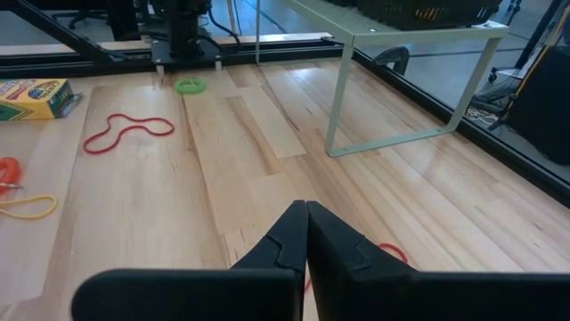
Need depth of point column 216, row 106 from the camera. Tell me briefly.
Point column 216, row 106 sits about 0.457 meters away.
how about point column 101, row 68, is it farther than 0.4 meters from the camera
Yes
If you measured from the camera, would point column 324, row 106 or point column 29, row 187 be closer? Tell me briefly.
Point column 29, row 187 is in front.
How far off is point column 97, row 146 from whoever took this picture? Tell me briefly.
Roughly 0.360 meters from the viewpoint.
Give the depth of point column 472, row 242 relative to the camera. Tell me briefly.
Roughly 0.286 meters from the viewpoint.
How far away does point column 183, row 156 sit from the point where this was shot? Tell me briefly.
Roughly 0.357 meters.
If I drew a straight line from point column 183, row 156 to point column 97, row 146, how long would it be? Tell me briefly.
I get 0.111 meters.
